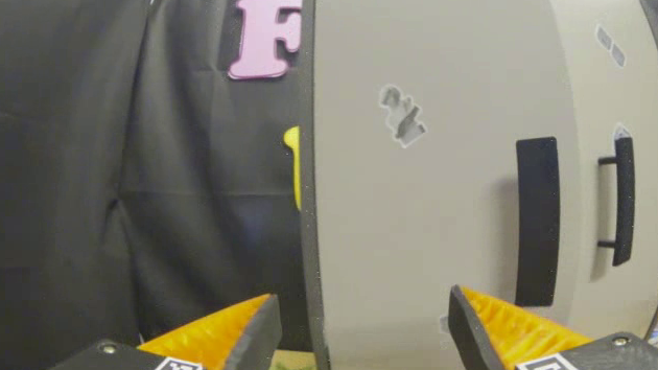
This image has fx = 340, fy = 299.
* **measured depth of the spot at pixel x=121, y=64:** 88.3 cm
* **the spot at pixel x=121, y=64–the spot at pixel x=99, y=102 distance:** 18.3 cm
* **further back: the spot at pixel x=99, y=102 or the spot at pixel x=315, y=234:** The spot at pixel x=99, y=102
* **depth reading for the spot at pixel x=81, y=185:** 75.8 cm
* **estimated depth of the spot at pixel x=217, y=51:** 99.8 cm
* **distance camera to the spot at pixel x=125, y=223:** 93.1 cm
